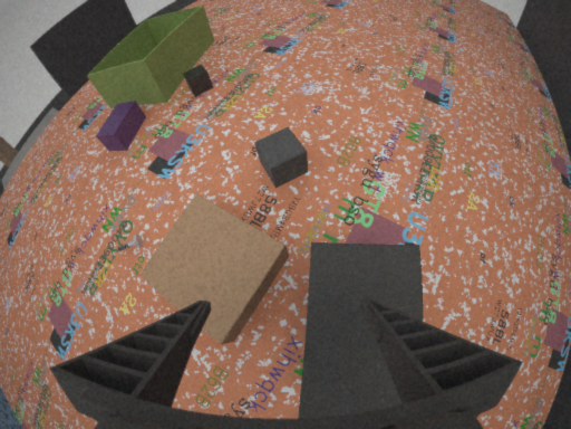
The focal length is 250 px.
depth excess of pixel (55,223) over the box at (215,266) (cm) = 8.3
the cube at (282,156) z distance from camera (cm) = 22.9
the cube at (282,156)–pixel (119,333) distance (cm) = 25.1
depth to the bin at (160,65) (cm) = 30.1
